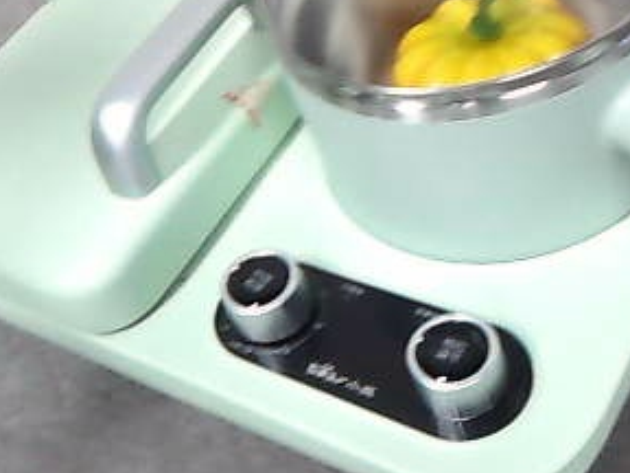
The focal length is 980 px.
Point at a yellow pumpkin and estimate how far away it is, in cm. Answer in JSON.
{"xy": [491, 33], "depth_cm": 38.7}
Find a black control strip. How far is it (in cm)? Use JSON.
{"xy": [344, 355], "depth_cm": 37.3}
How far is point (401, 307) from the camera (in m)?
0.378
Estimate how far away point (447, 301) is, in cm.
37.9
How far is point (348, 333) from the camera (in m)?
0.379
